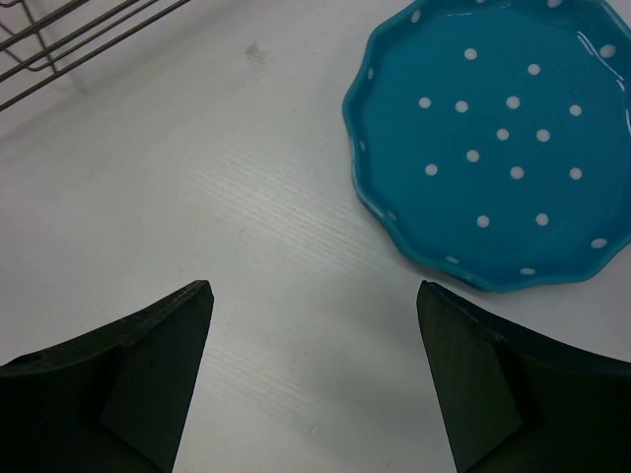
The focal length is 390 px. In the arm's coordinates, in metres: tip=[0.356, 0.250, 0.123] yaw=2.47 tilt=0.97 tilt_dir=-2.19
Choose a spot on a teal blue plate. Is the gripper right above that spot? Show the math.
Teal blue plate: pixel (493, 137)
Where the gripper would land: (329, 284)
Gap right in the picture ≈ 0.105 m
Gap up in the picture ≈ 0.091 m
Picture right, in the arm's axes = (cos(yaw), sin(yaw)) = (cos(2.47), sin(2.47)) = (-0.783, 0.622)
Picture up, in the arm's axes = (-sin(yaw), cos(yaw)) = (-0.622, -0.783)
Move = gap right * picture right + gap up * picture up = 0.105 * (-0.783, 0.622) + 0.091 * (-0.622, -0.783) = (-0.139, -0.006) m
Goal = tip + move = (0.356, 0.250) + (-0.139, -0.006) = (0.217, 0.244) m
Distance to move = sqrt((-0.139)^2 + (-0.006)^2) = 0.139 m
Lined up (within 0.02 m)? 0.139 >= 0.02, so no
